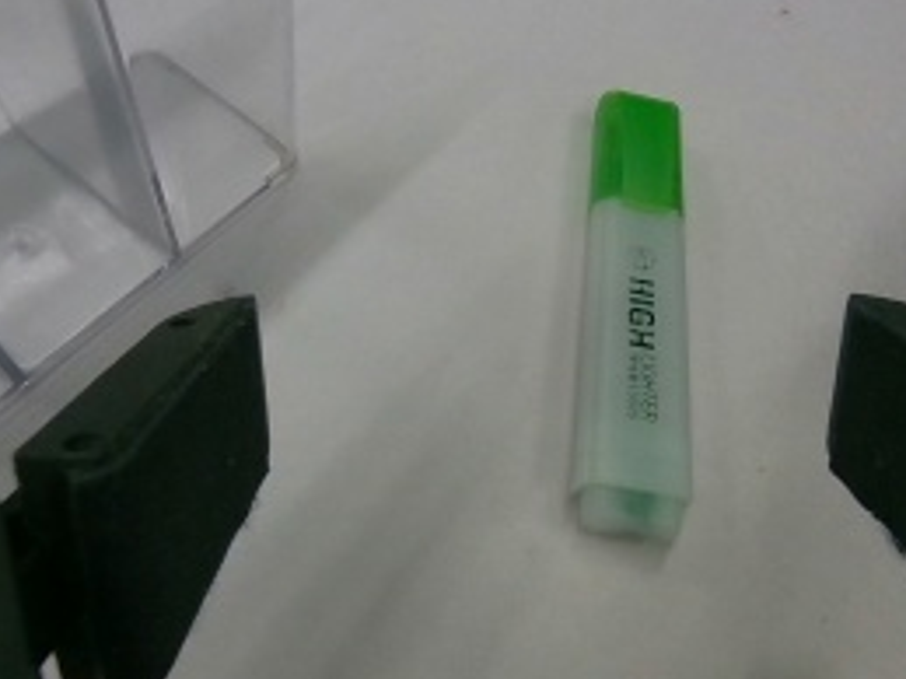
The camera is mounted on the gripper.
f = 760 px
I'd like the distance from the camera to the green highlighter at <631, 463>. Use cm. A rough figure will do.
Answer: 16 cm
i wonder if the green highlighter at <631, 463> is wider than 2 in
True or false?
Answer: false
